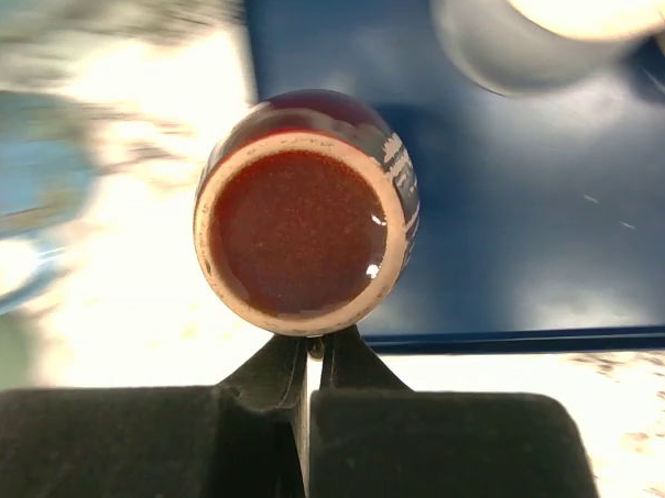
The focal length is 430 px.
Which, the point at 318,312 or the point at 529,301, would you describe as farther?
the point at 529,301

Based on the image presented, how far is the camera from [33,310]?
0.342 m

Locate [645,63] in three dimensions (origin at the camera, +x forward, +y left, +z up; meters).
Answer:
(0.184, -0.136, 0.081)

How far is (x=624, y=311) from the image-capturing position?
0.213 metres

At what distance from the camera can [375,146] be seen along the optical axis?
0.274 ft

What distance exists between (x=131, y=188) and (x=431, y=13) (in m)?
0.207

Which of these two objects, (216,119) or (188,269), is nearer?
(216,119)

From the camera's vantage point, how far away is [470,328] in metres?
0.238

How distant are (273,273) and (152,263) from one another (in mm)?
235

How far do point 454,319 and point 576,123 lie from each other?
0.116 metres

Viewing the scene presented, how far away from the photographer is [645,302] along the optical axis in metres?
0.209

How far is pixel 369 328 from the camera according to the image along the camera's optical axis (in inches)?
10.09

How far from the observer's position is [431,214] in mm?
228

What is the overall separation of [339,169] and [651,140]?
0.185m

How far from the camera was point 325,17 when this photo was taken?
21.6cm

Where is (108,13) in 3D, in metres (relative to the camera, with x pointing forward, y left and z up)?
(0.253, 0.130, 0.137)

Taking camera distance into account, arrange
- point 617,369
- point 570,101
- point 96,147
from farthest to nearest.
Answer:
point 96,147 → point 617,369 → point 570,101

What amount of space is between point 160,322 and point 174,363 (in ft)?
0.107

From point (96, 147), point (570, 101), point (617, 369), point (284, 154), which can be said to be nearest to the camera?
point (284, 154)

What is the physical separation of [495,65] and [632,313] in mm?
141

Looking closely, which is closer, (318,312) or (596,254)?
(318,312)

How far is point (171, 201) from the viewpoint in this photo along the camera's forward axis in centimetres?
27.6

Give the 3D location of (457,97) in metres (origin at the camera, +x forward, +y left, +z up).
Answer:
(0.209, -0.061, 0.074)
